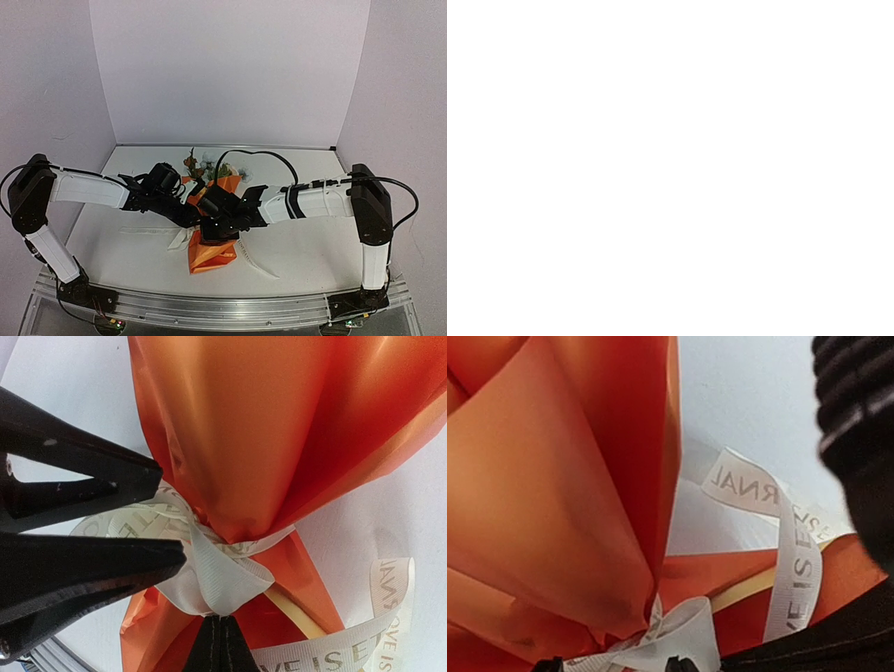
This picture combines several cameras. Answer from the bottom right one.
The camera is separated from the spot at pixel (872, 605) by 10.0 cm.
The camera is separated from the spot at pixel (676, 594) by 14.2 cm.
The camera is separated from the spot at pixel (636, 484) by 12.1 cm.
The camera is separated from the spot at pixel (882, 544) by 3.0 cm.
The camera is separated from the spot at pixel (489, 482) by 5.8 cm.
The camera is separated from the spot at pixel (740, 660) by 12.5 cm.
